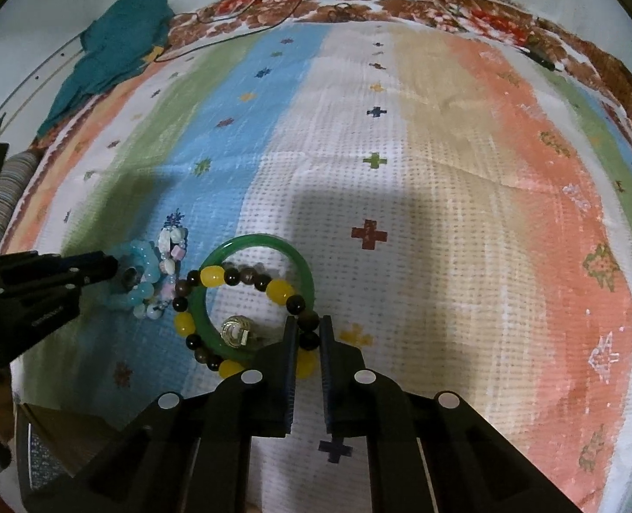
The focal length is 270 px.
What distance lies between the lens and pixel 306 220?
0.528 feet

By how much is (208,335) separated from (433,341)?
4.69 inches

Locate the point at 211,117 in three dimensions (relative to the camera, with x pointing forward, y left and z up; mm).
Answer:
(241, 110, 148)

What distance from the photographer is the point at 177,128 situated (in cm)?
24.4

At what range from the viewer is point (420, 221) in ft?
0.490

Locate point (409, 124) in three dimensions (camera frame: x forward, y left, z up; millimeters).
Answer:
(190, -76, 108)

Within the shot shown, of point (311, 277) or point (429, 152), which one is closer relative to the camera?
point (311, 277)

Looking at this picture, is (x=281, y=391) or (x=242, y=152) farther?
(x=242, y=152)

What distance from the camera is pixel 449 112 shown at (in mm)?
199

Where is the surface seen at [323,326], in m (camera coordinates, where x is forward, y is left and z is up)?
(0.111, -0.003, -0.030)

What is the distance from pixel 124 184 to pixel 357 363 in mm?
271

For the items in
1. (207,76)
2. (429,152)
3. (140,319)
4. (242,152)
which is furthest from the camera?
(207,76)

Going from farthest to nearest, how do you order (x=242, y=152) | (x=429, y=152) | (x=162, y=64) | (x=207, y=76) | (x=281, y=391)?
(x=162, y=64) → (x=207, y=76) → (x=242, y=152) → (x=429, y=152) → (x=281, y=391)

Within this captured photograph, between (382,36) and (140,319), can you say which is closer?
(140,319)

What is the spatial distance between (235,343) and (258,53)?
40.1cm

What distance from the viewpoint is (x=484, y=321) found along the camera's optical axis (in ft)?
0.393

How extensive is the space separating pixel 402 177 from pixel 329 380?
13.6 cm

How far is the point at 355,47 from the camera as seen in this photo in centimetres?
28.8

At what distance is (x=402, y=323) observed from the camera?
127mm

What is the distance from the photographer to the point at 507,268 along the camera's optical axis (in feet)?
0.425

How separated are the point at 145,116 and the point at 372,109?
11.87 inches

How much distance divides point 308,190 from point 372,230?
5.0 centimetres

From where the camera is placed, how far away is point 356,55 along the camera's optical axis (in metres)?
0.273
